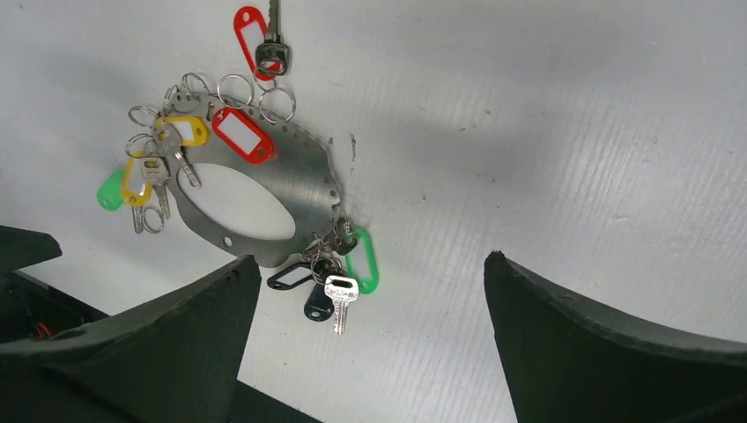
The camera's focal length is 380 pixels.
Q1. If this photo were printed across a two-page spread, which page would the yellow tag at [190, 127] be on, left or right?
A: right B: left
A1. B

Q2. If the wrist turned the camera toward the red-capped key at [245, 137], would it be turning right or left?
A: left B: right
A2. A

